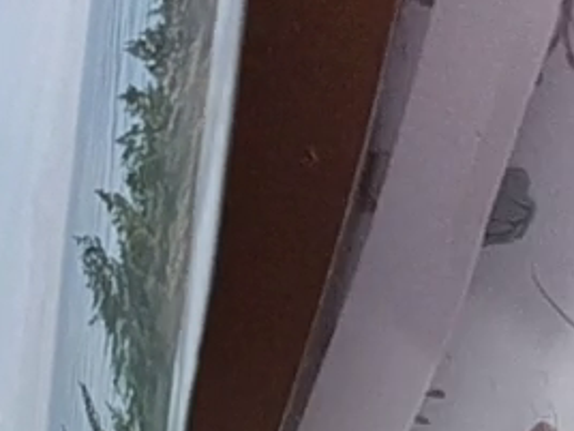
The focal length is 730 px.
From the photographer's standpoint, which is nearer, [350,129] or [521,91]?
[521,91]

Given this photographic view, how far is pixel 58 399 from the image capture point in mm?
205

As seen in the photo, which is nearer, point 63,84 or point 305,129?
point 305,129

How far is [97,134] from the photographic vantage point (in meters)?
0.19

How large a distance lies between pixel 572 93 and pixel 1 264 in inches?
7.42

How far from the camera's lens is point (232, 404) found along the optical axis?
18.0 centimetres

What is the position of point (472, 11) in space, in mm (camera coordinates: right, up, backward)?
(38, 40, -139)

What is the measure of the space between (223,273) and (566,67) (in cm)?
9.5

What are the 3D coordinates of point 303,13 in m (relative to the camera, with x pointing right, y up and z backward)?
(0.005, 0.045, -0.162)

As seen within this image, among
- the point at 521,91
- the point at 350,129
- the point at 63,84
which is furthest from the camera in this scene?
the point at 63,84

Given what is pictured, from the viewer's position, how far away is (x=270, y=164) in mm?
170

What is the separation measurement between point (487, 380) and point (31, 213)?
14.7 centimetres

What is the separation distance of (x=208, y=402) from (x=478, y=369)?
0.246 feet

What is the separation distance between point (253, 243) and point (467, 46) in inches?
2.71

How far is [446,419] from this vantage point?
0.15 metres

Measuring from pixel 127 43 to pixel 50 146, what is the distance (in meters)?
0.05

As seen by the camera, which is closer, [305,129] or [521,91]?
[521,91]

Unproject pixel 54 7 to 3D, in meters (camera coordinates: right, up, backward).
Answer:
(-0.067, 0.063, -0.205)

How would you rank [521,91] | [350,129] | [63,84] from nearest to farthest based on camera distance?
1. [521,91]
2. [350,129]
3. [63,84]

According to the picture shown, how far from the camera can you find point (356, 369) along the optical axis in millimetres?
159

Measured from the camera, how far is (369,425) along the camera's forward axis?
15.7 cm

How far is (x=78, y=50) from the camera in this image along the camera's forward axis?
0.20 meters

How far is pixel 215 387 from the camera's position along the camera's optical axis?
0.600 ft
